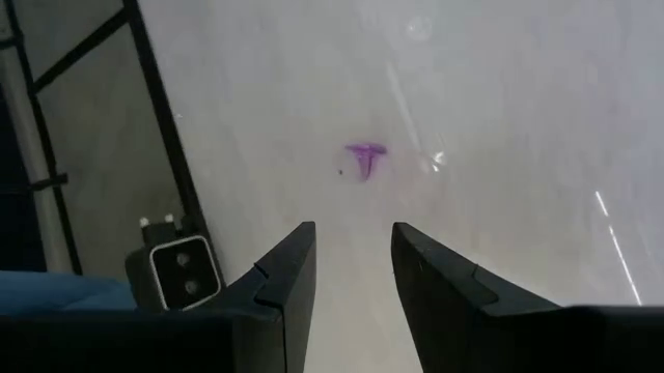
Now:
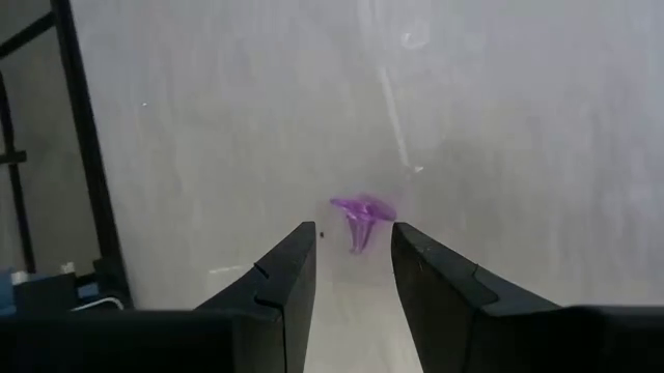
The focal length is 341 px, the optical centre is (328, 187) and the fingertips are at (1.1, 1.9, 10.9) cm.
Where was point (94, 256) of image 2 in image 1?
[181, 214]
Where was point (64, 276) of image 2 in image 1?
[168, 224]
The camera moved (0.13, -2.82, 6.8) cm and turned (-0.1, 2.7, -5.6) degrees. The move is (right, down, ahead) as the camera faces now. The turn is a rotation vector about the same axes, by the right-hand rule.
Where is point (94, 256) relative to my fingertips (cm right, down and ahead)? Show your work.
Same point in image 1: (181, 214)
Lens distortion: small
Corrected for the turn = (181, 214) rotated by (0.1, -2.7, 5.6) degrees = (160, 198)
Parallax in x = 160 − 94 = 66 px
Pixels from centre = 160 − 328 = -168 px
Depth = (focal length × move right − pixels from centre × move ahead) / parallax = (341 × 0.13 − (-168) × 6.8) / 66 = (44.33 − (-1142.4)) / 66 = 1186.73 / 66 = 18.0 cm
Right of the camera = (x − centre x) × depth / focal length = (94 − 328) × 18.0 / 341 = -12.4 cm
Down from the camera = (y − centre y) × depth / focal length = (256 − 187) × 18.0 / 341 = 3.6 cm
From the fingertips = (right, down, depth) − fingertips = (-12.4, 3.6, 18.0) − (1.1, 1.9, 10.9) = (-13.5, 1.7, 7.1) cm
Would closing now pinch that exact spot? no
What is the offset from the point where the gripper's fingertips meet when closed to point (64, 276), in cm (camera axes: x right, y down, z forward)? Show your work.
Same point in image 1: (168, 224)
Lens distortion: small
Corrected for the turn = (168, 224) rotated by (0.1, -2.7, 5.6) degrees = (145, 207)
Parallax in x = 145 − 64 = 81 px
Pixels from centre = 145 − 328 = -183 px
Depth = (focal length × move right − pixels from centre × move ahead) / parallax = (341 × 0.13 − (-183) × 6.8) / 81 = (44.33 − (-1244.4)) / 81 = 1288.73 / 81 = 15.9 cm
Right of the camera ≈ -12.5 cm
Down from the camera ≈ 4.2 cm
From the fingertips = (right, down, depth) − fingertips = (-12.5, 4.2, 15.9) − (1.1, 1.9, 10.9) = (-13.6, 2.3, 5.0) cm
Would closing now pinch that exact spot? no
